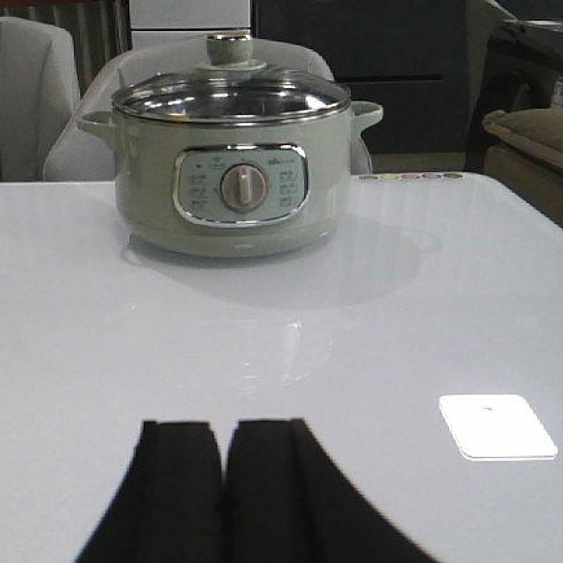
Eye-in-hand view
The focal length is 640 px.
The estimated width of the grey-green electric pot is 255 mm.
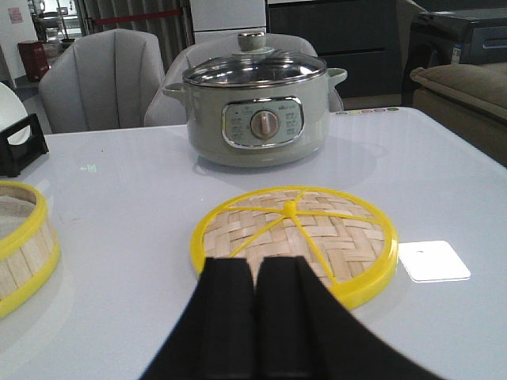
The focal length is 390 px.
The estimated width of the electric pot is 265 mm.
